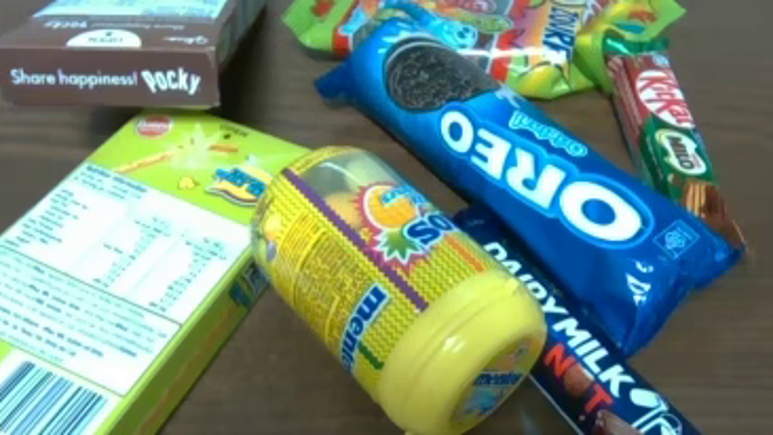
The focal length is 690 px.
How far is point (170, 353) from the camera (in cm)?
20.7
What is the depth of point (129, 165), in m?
0.25
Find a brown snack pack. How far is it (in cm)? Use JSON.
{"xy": [129, 43], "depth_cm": 24.4}
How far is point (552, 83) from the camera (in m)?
0.32
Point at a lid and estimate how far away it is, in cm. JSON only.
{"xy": [476, 336], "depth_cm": 18.4}
